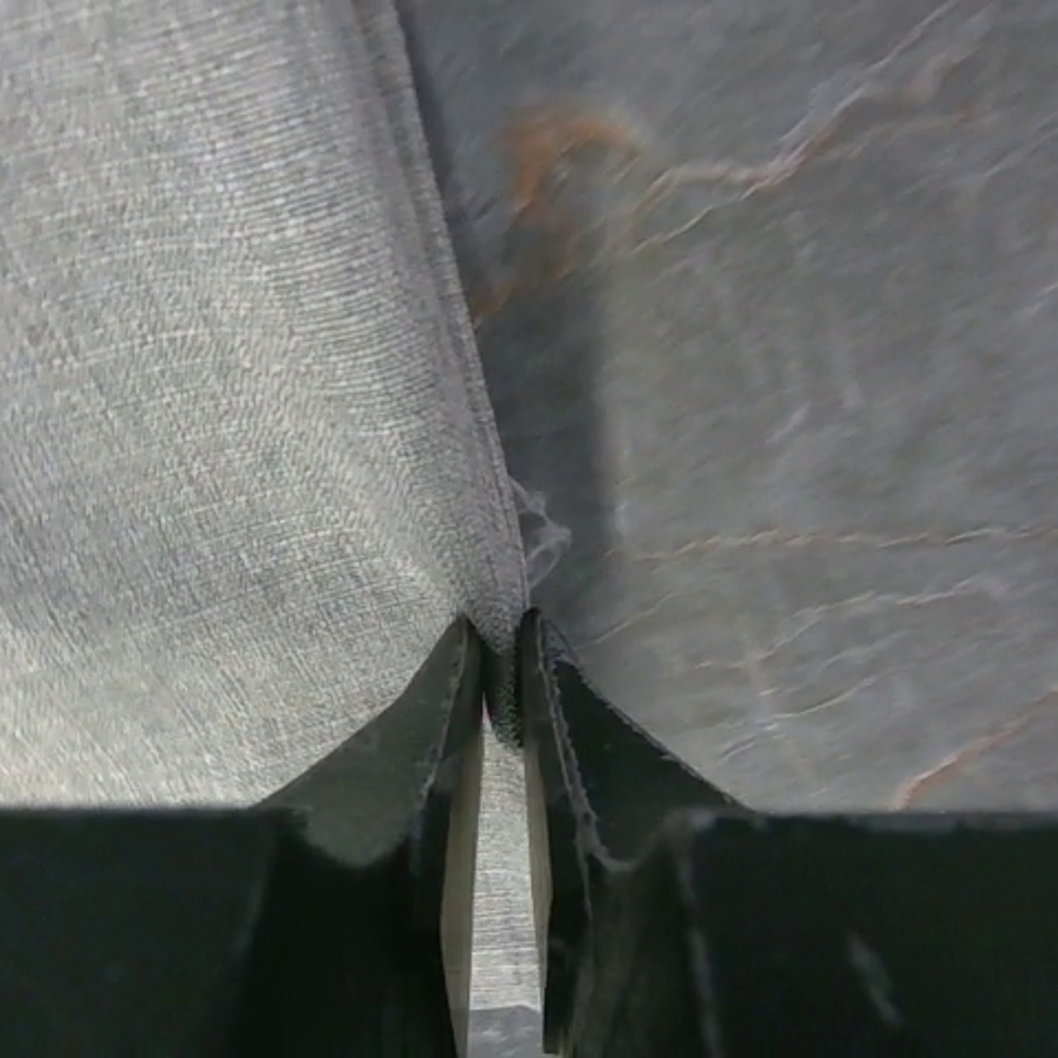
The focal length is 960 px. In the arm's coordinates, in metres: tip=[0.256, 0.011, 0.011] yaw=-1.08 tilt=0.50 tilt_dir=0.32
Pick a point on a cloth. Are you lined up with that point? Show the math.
Cloth: pixel (54, 523)
Spot straight below the gripper: (501, 626)
Offset right in the picture ≈ -0.066 m
Offset up in the picture ≈ 0.021 m
Picture right, in the arm's axes = (cos(yaw), sin(yaw)) = (cos(-1.08), sin(-1.08)) = (0.471, -0.882)
Picture up, in the arm's axes = (-sin(yaw), cos(yaw)) = (0.882, 0.471)
Move = offset right * picture right + offset up * picture up = -0.066 * (0.471, -0.882) + 0.021 * (0.882, 0.471) = (-0.013, 0.068) m
New position = tip + move = (0.256, 0.011) + (-0.013, 0.068) = (0.243, 0.079) m
Length of the move = sqrt((-0.013)^2 + 0.068^2) = 0.069 m
Lined up (within 0.02 m)? 0.069 >= 0.02, so no
